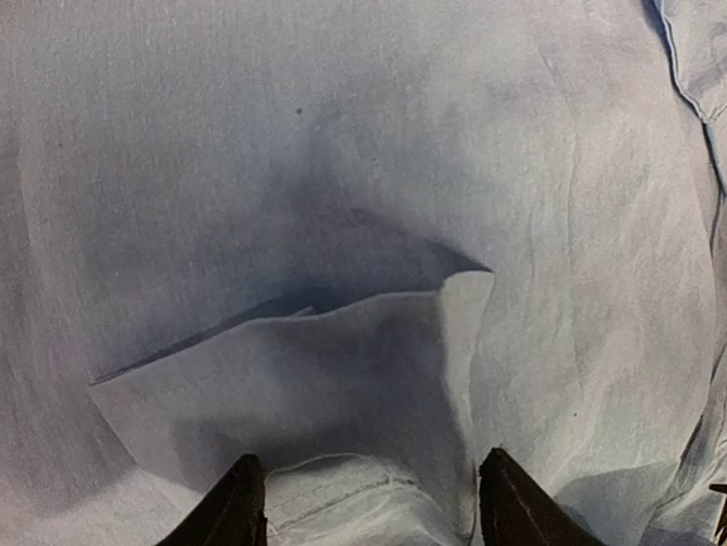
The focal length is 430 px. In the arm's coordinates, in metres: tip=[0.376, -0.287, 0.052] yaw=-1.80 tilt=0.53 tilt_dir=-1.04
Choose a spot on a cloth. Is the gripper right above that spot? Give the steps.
Cloth: pixel (232, 135)
Where the gripper would land: (347, 440)
Gap right in the image ≈ -0.026 m
Gap up in the image ≈ 0.080 m
Image right, in the arm's axes = (cos(yaw), sin(yaw)) = (cos(-1.80), sin(-1.80)) = (-0.227, -0.974)
Image up, in the arm's axes = (-sin(yaw), cos(yaw)) = (0.974, -0.227)
Move = gap right × image right + gap up × image up = -0.026 × (-0.227, -0.974) + 0.080 × (0.974, -0.227) = (0.084, 0.007) m
New position = tip + move = (0.376, -0.287) + (0.084, 0.007) = (0.460, -0.280) m
Length of the move = √(0.084² + 0.007²) = 0.084 m
Lined up (within 0.02 m)? 0.084 ≥ 0.02, so no
